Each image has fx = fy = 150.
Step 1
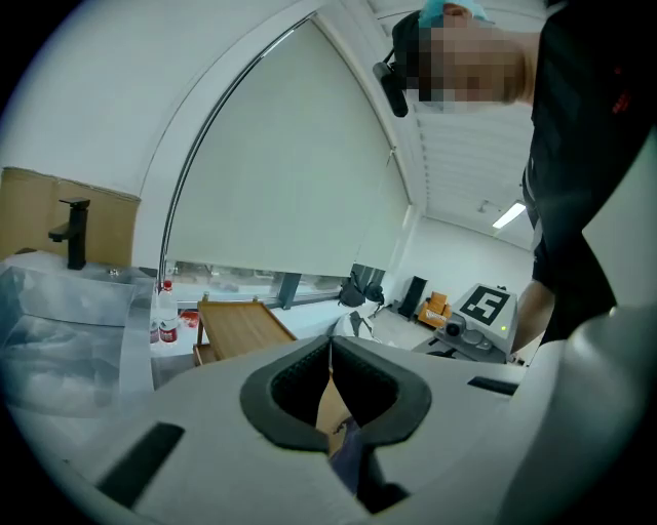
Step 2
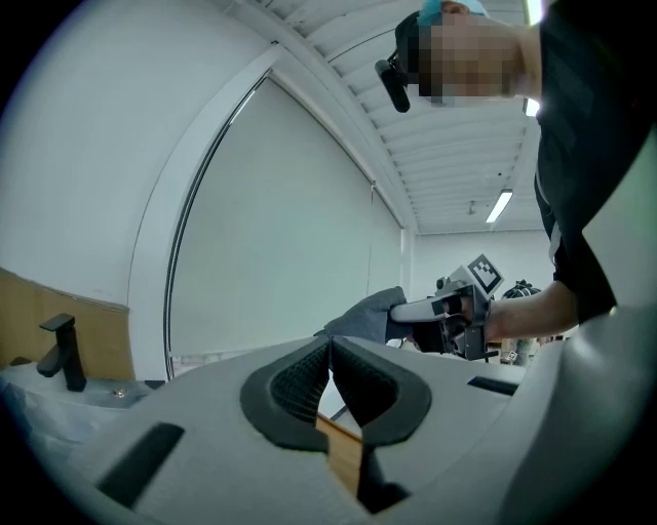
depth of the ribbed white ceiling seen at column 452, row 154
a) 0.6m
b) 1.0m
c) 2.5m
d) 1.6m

d) 1.6m

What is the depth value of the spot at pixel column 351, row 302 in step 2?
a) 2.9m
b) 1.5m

b) 1.5m

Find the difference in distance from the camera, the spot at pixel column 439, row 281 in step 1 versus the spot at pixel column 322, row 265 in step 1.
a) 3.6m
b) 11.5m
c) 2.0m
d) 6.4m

c) 2.0m

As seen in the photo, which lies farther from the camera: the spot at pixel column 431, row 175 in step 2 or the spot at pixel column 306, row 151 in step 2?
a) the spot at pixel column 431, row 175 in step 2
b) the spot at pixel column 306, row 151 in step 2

a) the spot at pixel column 431, row 175 in step 2

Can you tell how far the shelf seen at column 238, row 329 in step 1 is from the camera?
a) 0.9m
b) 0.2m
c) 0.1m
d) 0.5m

d) 0.5m

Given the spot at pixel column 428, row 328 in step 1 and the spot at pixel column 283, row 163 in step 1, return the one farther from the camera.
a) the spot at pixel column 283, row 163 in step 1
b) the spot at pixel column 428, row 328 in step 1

b) the spot at pixel column 428, row 328 in step 1

